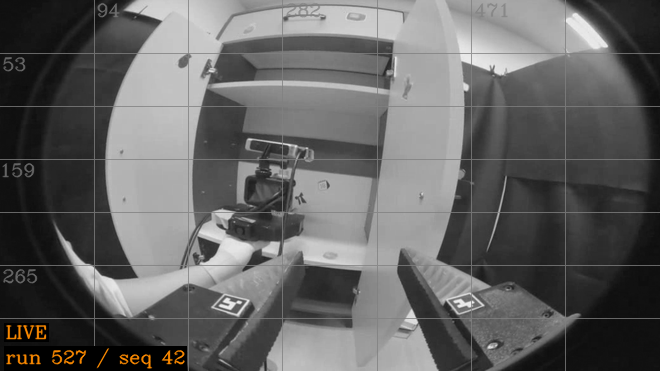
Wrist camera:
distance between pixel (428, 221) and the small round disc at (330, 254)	35 centimetres
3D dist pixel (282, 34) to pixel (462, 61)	92 centimetres
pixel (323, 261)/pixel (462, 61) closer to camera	pixel (323, 261)
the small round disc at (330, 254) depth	45 centimetres
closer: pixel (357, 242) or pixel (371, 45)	pixel (371, 45)
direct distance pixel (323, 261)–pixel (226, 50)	65 centimetres
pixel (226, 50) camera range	37 centimetres
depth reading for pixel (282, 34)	34 centimetres
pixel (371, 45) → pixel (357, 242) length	58 centimetres
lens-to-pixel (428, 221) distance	15 centimetres
